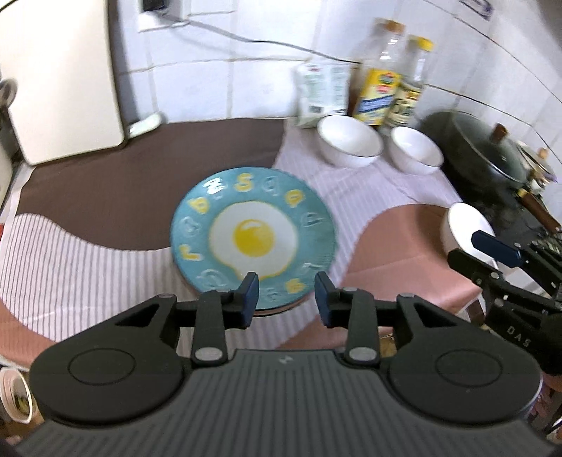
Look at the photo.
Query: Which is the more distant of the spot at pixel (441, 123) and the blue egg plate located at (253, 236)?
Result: the spot at pixel (441, 123)
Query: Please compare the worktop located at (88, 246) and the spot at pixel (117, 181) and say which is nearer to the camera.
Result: the worktop located at (88, 246)
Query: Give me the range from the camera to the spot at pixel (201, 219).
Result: 32.9 centimeters
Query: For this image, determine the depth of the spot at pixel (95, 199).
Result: 34.9 centimeters
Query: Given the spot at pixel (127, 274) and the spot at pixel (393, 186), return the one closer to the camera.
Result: the spot at pixel (127, 274)
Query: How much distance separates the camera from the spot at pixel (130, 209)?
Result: 35.1 centimeters
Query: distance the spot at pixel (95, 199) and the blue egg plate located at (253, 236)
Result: 27.6 centimeters
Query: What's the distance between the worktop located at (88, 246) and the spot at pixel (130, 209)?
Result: 8.9 centimeters
